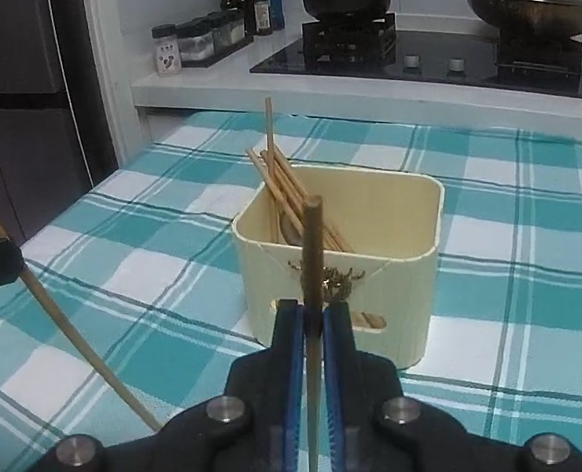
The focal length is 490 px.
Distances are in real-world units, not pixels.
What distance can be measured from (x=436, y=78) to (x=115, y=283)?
0.66m

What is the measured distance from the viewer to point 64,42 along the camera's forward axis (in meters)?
0.88

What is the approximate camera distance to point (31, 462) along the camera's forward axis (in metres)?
0.34

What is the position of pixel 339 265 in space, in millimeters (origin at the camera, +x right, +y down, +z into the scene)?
(35, 21, 349)

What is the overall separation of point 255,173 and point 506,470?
66.1cm

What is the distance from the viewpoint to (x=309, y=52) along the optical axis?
3.298 feet

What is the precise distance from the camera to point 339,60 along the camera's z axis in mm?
962

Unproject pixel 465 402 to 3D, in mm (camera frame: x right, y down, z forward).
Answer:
(141, 139, 361)

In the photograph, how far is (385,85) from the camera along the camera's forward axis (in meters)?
0.83

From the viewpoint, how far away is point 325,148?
75.5 cm

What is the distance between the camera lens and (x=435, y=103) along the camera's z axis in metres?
0.75

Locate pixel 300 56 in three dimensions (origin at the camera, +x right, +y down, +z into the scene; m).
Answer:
(0.020, -0.391, 1.006)

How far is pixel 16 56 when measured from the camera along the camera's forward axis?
3.283 feet

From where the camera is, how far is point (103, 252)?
575mm

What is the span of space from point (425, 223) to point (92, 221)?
1.485 ft

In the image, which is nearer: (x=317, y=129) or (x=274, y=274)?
(x=274, y=274)

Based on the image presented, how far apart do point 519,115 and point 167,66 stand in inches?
28.50

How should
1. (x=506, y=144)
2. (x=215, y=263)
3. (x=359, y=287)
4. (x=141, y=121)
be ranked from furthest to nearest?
1. (x=141, y=121)
2. (x=506, y=144)
3. (x=215, y=263)
4. (x=359, y=287)

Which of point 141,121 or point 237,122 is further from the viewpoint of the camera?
point 141,121

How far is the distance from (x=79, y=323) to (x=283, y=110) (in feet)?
1.82

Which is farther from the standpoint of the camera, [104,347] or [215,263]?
[215,263]

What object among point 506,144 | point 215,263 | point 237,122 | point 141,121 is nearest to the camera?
point 215,263

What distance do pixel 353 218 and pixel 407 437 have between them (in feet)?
1.32
